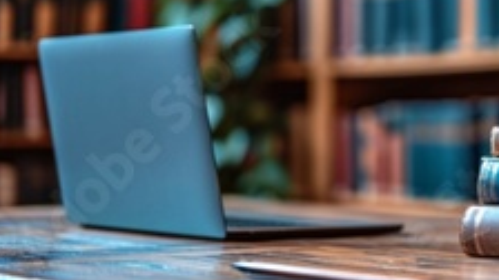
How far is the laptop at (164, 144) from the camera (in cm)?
160.4
